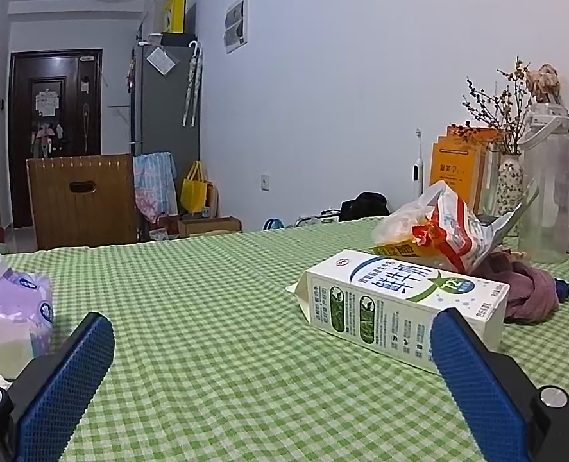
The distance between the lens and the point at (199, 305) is 0.47m.
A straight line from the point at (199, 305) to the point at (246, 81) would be 2.05m long.
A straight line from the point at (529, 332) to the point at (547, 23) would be 0.79m long.
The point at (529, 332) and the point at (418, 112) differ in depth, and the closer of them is the point at (529, 332).
